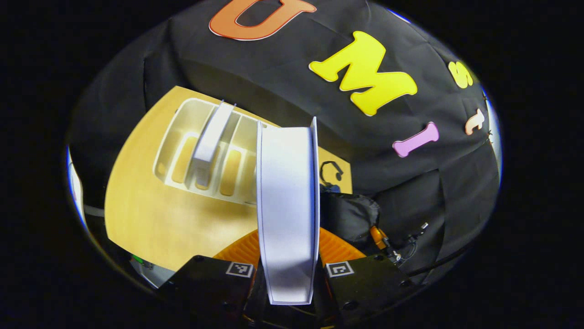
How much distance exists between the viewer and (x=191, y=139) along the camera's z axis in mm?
401

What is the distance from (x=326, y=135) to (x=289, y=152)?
65.4cm

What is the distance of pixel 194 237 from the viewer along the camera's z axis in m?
0.305

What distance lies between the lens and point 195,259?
0.057 meters

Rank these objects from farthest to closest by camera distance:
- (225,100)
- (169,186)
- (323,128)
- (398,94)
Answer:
(323,128) > (225,100) > (398,94) > (169,186)

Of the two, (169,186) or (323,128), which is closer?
(169,186)

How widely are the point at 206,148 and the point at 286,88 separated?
1.405 ft

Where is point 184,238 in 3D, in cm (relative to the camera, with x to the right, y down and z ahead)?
(-31.1, 23.7, 28.3)

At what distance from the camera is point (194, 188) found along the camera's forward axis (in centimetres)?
36.4

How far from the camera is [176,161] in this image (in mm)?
351

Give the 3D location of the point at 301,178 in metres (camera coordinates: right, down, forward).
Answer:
(0.007, 0.010, 0.100)

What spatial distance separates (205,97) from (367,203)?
819 millimetres

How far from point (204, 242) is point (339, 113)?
74.5cm

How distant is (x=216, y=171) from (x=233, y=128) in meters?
0.165

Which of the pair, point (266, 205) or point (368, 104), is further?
point (368, 104)

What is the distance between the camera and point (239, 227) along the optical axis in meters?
0.403

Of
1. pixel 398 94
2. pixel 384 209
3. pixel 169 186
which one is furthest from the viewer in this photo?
pixel 384 209

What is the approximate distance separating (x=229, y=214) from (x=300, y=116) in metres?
0.535

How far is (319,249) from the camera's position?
0.094 meters

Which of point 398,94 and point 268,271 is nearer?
point 268,271

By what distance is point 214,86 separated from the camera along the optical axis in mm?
468

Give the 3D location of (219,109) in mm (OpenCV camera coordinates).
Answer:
(-158, -143, 270)

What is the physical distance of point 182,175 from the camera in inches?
13.86
